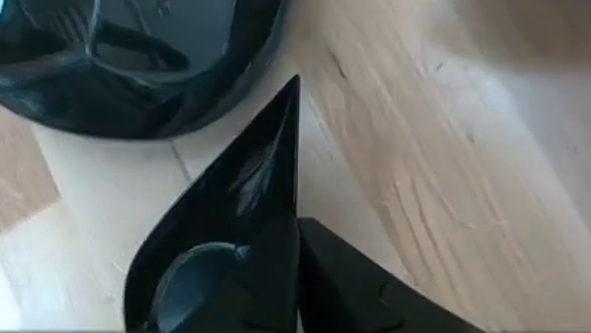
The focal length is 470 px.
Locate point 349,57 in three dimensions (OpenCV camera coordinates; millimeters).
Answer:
(15, -31, 133)

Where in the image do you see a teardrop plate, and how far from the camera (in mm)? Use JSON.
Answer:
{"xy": [238, 202], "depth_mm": 123}

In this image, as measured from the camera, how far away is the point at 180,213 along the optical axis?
125 mm

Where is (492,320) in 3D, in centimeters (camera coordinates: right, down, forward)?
(5.1, 4.0, 12.7)

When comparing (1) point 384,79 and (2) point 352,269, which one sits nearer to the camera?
(2) point 352,269

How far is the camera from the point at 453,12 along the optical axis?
128 mm

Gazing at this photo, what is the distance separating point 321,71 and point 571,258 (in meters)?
0.080

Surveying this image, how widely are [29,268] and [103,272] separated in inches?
1.11

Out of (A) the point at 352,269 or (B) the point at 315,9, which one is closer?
(A) the point at 352,269

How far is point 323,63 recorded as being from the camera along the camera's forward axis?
0.134 metres

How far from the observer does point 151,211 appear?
143 mm

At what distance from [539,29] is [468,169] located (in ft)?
0.130

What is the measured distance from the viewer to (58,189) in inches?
5.83

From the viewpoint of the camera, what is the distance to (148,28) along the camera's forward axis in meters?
0.135

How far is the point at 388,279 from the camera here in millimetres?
76

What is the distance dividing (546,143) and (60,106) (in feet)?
0.426

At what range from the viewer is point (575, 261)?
0.124m

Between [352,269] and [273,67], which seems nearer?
[352,269]
